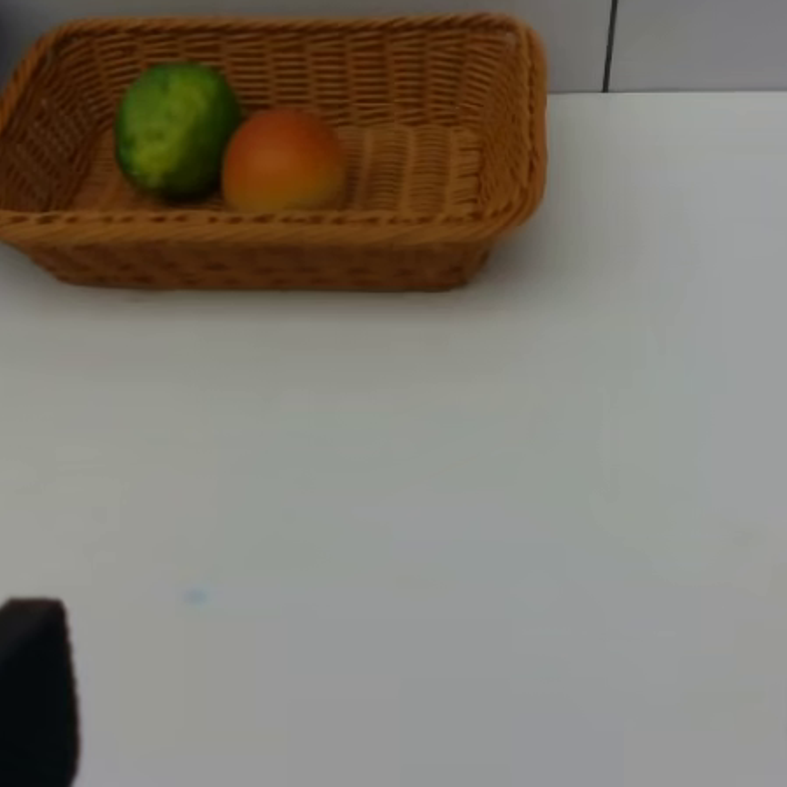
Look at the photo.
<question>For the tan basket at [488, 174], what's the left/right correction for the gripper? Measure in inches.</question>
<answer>Right: 1.7 inches</answer>
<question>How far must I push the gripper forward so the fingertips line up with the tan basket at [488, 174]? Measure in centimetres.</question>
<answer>About 44.6 centimetres</answer>
